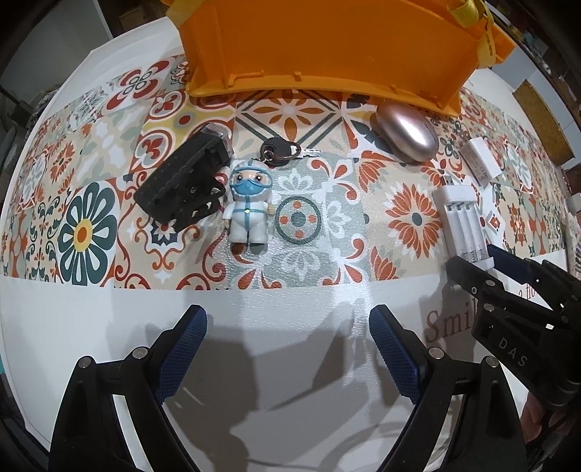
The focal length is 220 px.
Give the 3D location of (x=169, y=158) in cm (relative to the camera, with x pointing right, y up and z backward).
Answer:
(-7.5, 5.6, -11.8)

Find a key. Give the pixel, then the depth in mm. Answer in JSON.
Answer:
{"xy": [279, 150], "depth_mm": 145}

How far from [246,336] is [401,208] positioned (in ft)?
0.46

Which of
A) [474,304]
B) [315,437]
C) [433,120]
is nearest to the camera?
[315,437]

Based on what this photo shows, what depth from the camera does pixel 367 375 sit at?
125 millimetres

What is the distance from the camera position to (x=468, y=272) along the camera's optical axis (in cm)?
11.7

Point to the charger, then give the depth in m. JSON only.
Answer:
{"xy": [461, 217], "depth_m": 0.144}

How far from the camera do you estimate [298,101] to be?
167 mm

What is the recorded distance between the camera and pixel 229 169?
14.9cm

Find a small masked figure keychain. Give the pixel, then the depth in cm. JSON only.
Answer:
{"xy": [249, 207], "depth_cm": 12.4}

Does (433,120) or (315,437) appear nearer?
(315,437)

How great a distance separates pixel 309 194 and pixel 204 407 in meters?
0.16

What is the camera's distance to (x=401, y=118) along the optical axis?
13.9 cm

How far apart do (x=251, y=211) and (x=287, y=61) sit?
0.447ft

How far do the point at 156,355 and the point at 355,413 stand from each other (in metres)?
0.13

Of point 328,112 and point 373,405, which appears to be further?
point 328,112

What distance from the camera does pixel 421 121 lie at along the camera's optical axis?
0.14 m

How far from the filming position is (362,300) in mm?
135

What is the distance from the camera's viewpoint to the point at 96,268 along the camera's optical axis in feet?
0.42

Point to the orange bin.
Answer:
(326, 47)

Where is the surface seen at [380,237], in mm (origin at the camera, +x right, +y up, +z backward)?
(64, 6, -144)
